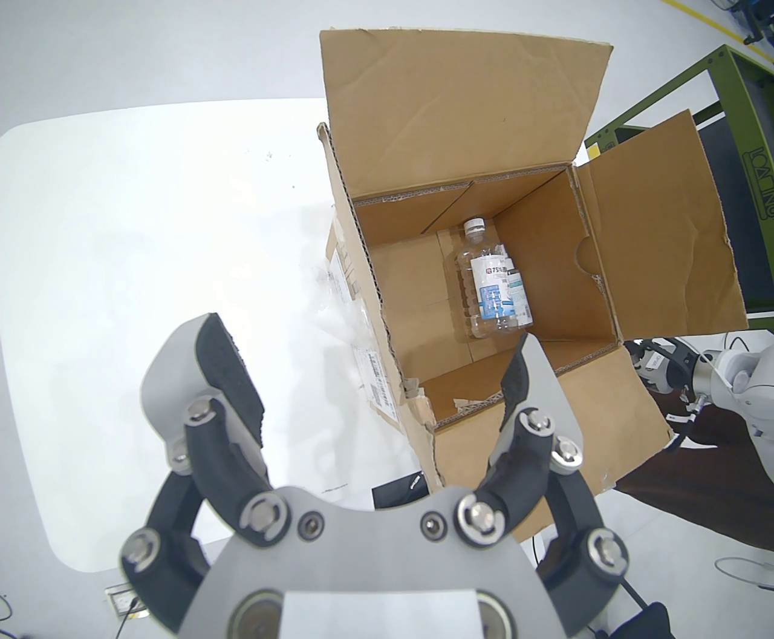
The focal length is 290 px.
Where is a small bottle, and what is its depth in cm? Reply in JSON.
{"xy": [517, 295], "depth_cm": 45.3}
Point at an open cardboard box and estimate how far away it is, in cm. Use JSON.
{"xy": [459, 121], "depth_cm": 26.0}
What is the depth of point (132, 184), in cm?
36.4
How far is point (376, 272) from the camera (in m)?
0.439
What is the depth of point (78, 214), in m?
0.345
